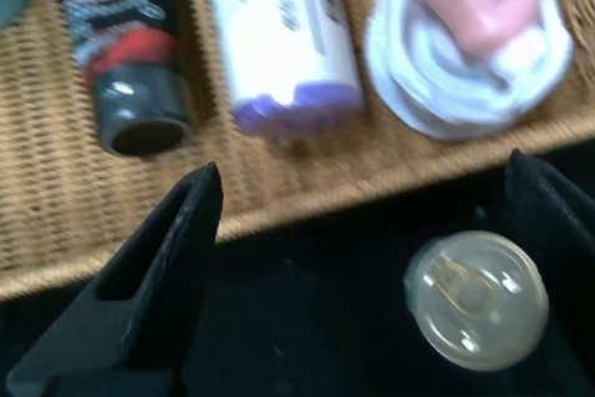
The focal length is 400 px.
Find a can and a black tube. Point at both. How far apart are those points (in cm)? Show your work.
Can: pixel (476, 299), depth ≈ 19.8 cm
Black tube: pixel (129, 55), depth ≈ 18.8 cm
Difference in the image plane ≈ 20.5 cm
Depth difference = 19.8 − 18.8 = 1.0 cm
Total distance = √(difference in the image plane² + depth difference²) = √(20.5² + 1.0²) = 20.5 cm
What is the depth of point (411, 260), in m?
0.235
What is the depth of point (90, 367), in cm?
6.4
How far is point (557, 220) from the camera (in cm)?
9.2
